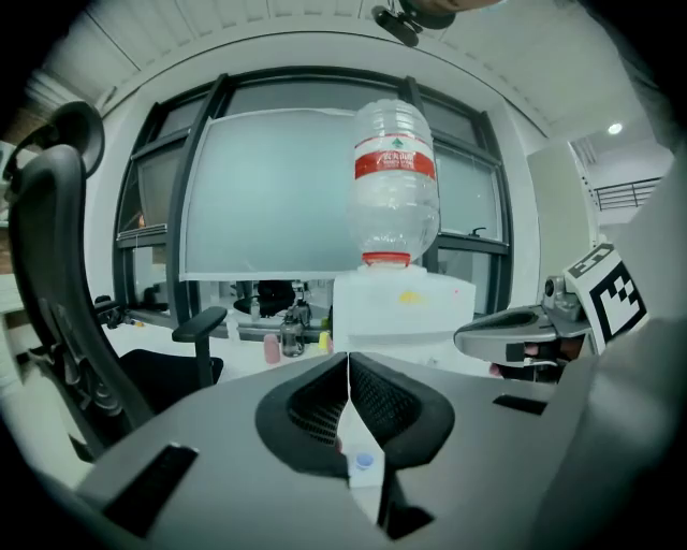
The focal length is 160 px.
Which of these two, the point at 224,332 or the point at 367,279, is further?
the point at 224,332

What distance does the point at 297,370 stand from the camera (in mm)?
84

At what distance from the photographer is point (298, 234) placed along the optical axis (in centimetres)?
91.2

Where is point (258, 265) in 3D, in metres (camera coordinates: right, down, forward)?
(-0.513, -0.054, 0.895)

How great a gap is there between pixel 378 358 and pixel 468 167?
65.09 inches

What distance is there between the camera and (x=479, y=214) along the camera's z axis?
3.412 feet

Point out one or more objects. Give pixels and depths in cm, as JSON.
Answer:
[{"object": "pink cup", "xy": [269, 348], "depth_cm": 67.7}]

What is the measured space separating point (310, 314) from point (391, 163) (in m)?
0.970

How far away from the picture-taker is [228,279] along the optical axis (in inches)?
34.42

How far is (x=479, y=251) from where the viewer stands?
103.7 centimetres

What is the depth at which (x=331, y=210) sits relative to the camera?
0.921m

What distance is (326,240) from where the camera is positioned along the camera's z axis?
3.069 ft

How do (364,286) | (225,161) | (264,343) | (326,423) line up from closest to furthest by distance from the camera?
(326,423)
(364,286)
(264,343)
(225,161)

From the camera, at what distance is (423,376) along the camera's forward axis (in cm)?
7.1

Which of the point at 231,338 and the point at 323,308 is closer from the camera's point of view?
the point at 231,338

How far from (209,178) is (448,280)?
4.469ft

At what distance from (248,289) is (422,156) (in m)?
1.164

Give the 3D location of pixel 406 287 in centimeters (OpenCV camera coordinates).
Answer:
(10.8, 2.2, 27.5)
